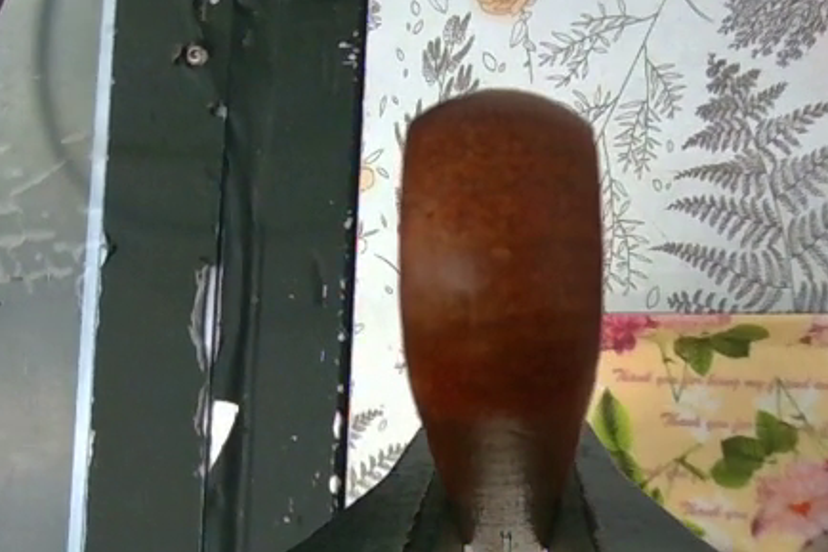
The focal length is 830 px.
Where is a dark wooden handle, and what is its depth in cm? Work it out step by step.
Location: (496, 276)
Opposite edges: (401, 331), (600, 331)
Apparent size = 600 - 401 = 199 px
Actual size: about 1.6 cm
Distance from the camera = focal length * actual size / apparent size = 830 * 1.6 / 199 = 6.7 cm
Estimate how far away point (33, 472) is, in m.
0.380
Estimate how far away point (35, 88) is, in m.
0.390
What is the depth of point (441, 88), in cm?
35.9
